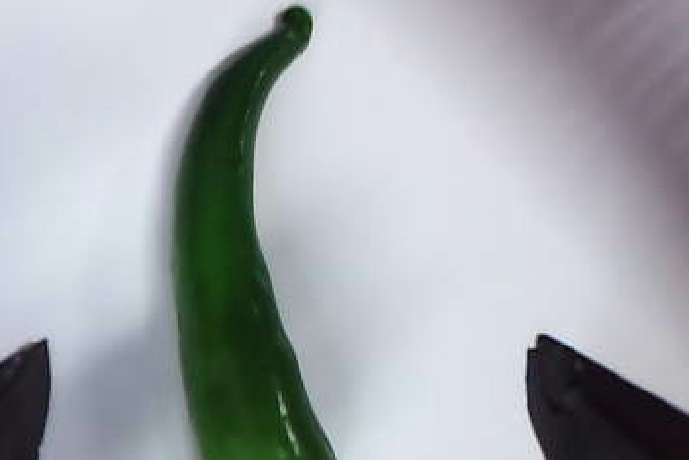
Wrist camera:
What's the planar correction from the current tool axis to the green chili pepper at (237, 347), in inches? left: 0.5 in / down: 1.6 in
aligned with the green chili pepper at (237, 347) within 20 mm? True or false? false
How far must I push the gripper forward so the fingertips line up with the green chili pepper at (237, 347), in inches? about 3.0 in
